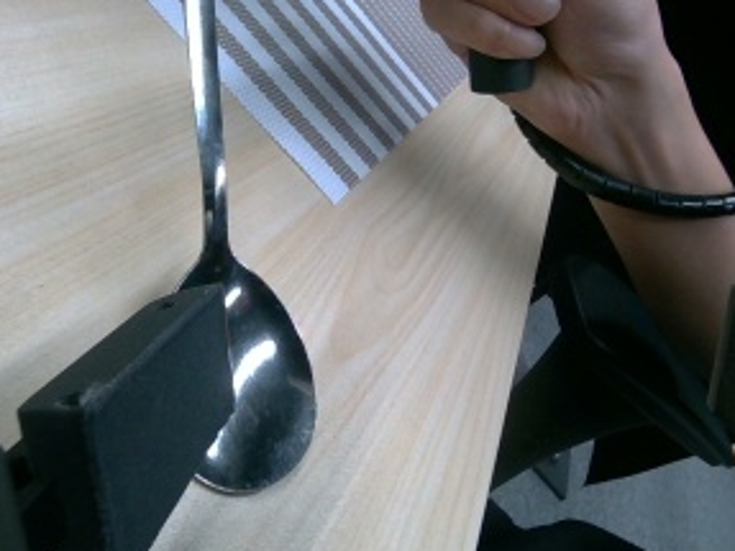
Estimate how far from the lens the table near (8, 157) is. Answer in centimetres.
12.9 centimetres.
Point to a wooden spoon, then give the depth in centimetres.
Not in view.
Estimate how far from the lens the spot at pixel (408, 167) is. Answer in centimetres.
25.4 centimetres.
How much greater is the camera distance to the spot at pixel (569, 262) than to the spot at pixel (201, 370)? Answer in centimetres.
29.8 centimetres.
